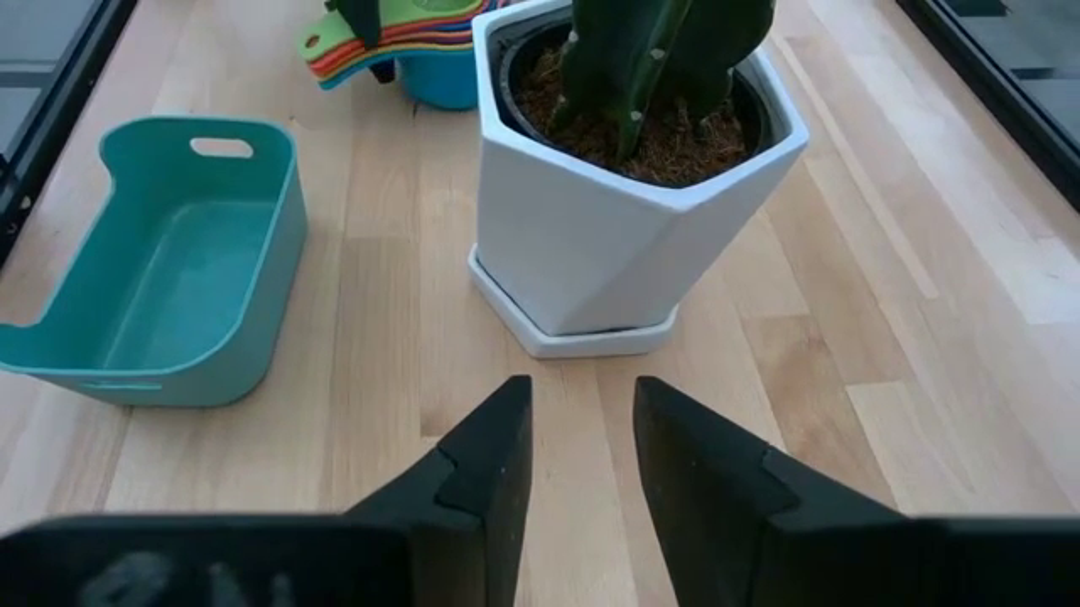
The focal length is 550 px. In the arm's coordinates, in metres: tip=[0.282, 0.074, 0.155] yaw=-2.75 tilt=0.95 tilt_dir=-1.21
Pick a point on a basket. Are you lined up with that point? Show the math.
Basket: pixel (152, 334)
Going straight down, the gripper lands at: (546, 548)
Offset right in the picture ≈ -0.211 m
Offset up in the picture ≈ 0.101 m
Picture right, in the arm's axes = (cos(yaw), sin(yaw)) = (cos(-2.75), sin(-2.75)) = (-0.924, -0.382)
Picture up, in the arm's axes = (-sin(yaw), cos(yaw)) = (0.382, -0.924)
Move = offset right × picture right + offset up × picture up = -0.211 × (-0.924, -0.382) + 0.101 × (0.382, -0.924) = (0.234, -0.013) m
Target = tip + move = (0.282, 0.074) + (0.234, -0.013) = (0.516, 0.061) m
Length of the move = √(0.234² + (-0.013)²) = 0.234 m
Lined up (within 0.02 m)? 0.234 ≥ 0.02, so no
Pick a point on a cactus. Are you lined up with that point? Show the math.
Cactus: pixel (650, 49)
Going straight down, the gripper lands at: (546, 548)
Offset right in the picture ≈ 0.027 m
Offset up in the picture ≈ 0.122 m
Picture right, in the arm's axes = (cos(yaw), sin(yaw)) = (cos(-2.75), sin(-2.75)) = (-0.924, -0.382)
Picture up, in the arm's axes = (-sin(yaw), cos(yaw)) = (0.382, -0.924)
Move = offset right × picture right + offset up × picture up = 0.027 × (-0.924, -0.382) + 0.122 × (0.382, -0.924) = (0.022, -0.123) m
Target = tip + move = (0.282, 0.074) + (0.022, -0.123) = (0.304, -0.049) m
Length of the move = √(0.022² + (-0.123)²) = 0.125 m
Lined up (within 0.02 m)? 0.125 ≥ 0.02, so no
